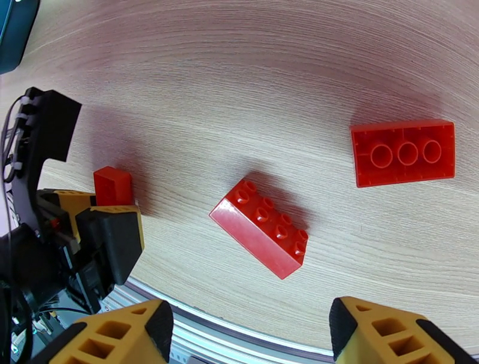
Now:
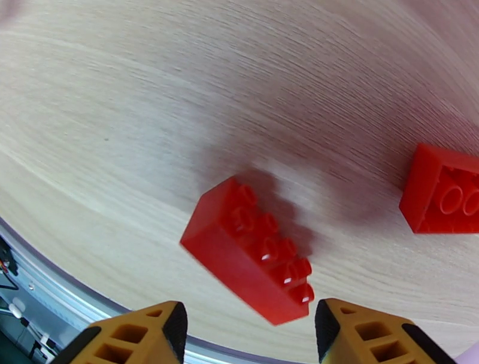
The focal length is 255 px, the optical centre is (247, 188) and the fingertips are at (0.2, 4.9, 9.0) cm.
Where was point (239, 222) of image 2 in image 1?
[238, 197]
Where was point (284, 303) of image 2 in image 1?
[280, 254]
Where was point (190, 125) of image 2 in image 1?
[212, 152]
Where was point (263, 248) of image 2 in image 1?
[257, 212]
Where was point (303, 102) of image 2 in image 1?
[268, 125]
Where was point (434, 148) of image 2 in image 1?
[362, 125]
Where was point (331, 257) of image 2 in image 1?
[323, 228]
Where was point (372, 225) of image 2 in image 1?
[344, 196]
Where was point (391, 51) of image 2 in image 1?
[311, 75]
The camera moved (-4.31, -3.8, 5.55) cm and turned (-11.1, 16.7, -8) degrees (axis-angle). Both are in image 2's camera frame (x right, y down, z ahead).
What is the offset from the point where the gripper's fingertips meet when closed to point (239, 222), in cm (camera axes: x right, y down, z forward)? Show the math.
Match in image 1: (238, 197)
Lens distortion: small
Without the rotation = (238, 197) rotated by (11.1, -16.7, 8) degrees = (162, 139)
Shift in y = 139 − 222 = -83 px
Pixels from centre = 139 − 188 = -49 px
Depth = (focal length × move down − pixels from centre × move ahead) / shift = (255 × (-3.8) − (-49) × 5.55) / (-83) = (-969 − (-271.95)) / (-83) = -697.05 / (-83) = 8.4 cm
Right of the camera = (x − centre x) × depth / focal length = (239 − 247) × 8.4 / 255 = -0.3 cm
Down from the camera = (y − centre y) × depth / focal length = (222 − 188) × 8.4 / 255 = 1.1 cm
Offset = (right, down, depth) − fingertips = (-0.3, 1.1, 8.4) − (0.2, 4.9, 9.0) = (-0.5, -3.8, -0.6) cm
Between the fingers? no
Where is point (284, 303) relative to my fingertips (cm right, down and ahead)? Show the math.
Match in image 1: (280, 254)
Lens distortion: too large to triangulate
Depth by eye ≈ 9.5 cm
Right of the camera ≈ 1.5 cm
Down from the camera ≈ 4.7 cm
Offset = (right, down, depth) − fingertips = (1.5, 4.7, 9.5) − (0.2, 4.9, 9.0) = (1.3, -0.2, 0.5) cm
Between the fingers? maybe
